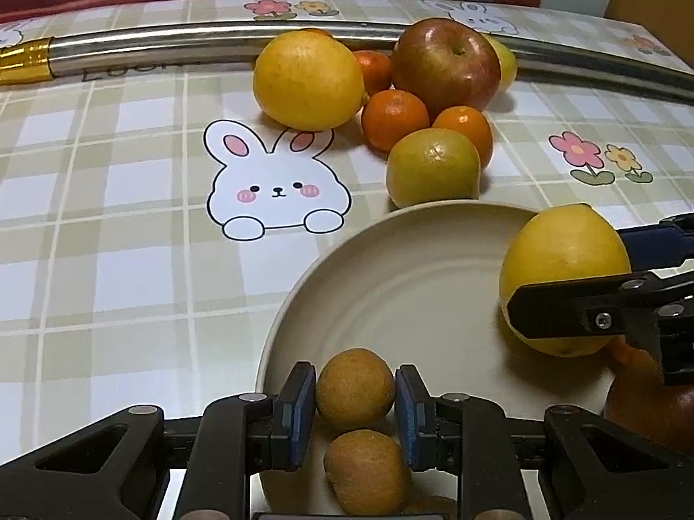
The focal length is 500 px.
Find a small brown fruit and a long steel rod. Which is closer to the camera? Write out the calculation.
Small brown fruit: pixel (355, 388), depth ≈ 14.6 cm
Long steel rod: pixel (174, 45), depth ≈ 30.1 cm
Depths: 14.6 < 30.1
Closer to the camera: small brown fruit
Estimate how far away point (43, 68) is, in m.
0.28
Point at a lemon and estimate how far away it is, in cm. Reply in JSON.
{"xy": [565, 244], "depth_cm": 17.3}
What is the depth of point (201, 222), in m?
0.23
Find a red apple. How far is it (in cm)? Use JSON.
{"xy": [684, 417], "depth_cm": 12.8}
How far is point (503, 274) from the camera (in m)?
0.19
